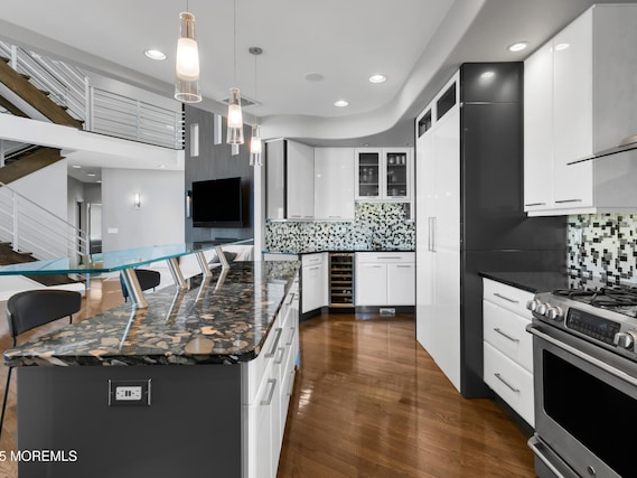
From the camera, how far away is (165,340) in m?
1.16

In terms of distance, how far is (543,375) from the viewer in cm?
178

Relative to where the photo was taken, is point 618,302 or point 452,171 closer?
point 618,302

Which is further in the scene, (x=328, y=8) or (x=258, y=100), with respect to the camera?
(x=258, y=100)

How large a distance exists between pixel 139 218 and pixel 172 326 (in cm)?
885

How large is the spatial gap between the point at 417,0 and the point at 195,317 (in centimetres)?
234

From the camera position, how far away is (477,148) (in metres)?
2.72

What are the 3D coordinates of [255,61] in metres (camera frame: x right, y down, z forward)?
(-0.55, -1.58, 3.34)

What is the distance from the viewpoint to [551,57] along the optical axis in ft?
7.65

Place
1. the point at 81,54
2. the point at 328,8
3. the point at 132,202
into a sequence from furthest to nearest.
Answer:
1. the point at 132,202
2. the point at 81,54
3. the point at 328,8

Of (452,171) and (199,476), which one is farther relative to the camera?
(452,171)

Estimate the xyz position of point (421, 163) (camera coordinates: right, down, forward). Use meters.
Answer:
(1.02, -0.74, 3.70)

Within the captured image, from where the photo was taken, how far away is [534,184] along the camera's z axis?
8.33 feet

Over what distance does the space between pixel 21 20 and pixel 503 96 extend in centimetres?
346

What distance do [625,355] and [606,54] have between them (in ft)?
5.41

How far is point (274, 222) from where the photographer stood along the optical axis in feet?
18.2

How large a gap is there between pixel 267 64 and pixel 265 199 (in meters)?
2.20

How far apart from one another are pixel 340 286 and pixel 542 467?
3.76m

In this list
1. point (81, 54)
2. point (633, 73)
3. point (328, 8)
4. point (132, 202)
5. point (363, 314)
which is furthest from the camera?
point (132, 202)

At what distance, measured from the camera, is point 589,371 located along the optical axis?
57.1 inches

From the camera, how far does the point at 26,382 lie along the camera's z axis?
106 centimetres

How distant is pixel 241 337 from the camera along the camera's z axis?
3.91 ft

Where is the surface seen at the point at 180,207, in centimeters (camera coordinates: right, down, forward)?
(-343, -78, 940)
